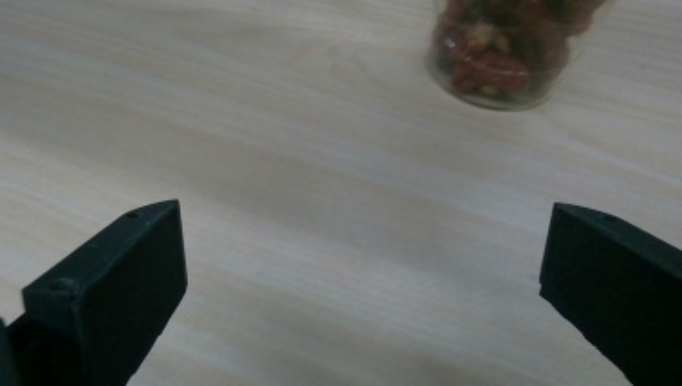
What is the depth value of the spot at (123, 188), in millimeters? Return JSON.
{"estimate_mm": 150}
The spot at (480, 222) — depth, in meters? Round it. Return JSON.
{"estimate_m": 0.15}
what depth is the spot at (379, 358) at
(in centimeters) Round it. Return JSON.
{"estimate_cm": 12}
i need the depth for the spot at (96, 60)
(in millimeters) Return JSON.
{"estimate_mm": 187}
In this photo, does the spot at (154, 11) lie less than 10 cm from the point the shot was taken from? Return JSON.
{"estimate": false}
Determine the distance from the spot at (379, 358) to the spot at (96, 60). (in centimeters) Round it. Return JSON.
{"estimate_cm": 19}
